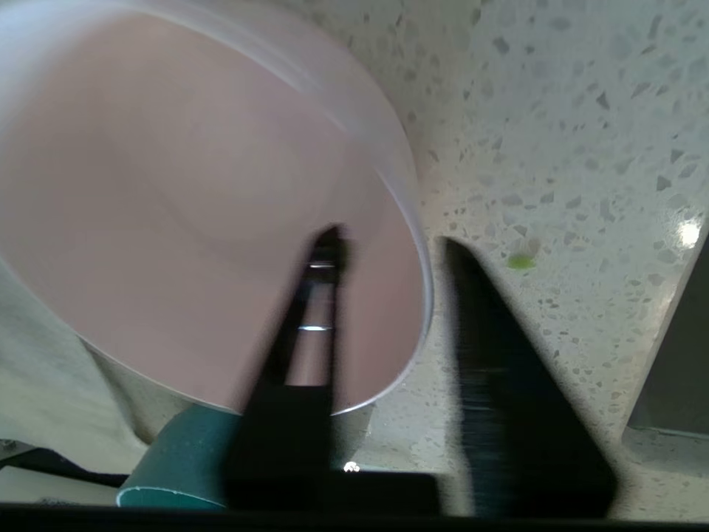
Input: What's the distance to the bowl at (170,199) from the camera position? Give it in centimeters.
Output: approximately 16.7 cm
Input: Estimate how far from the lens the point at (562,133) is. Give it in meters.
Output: approximately 0.135 m
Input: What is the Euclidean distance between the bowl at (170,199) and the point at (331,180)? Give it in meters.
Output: approximately 0.060 m
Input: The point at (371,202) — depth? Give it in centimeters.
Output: approximately 14.8 cm
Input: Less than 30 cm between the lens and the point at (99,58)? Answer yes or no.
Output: yes
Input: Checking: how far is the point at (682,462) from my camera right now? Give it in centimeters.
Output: approximately 20.4 cm
